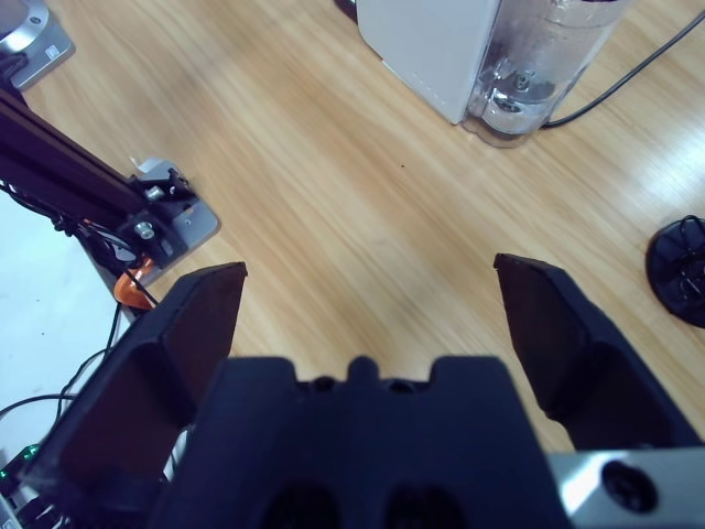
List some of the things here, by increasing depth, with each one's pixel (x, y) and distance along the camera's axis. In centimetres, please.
black round base: [674, 256]; 31.2 cm
metal mounting plate: [194, 222]; 35.4 cm

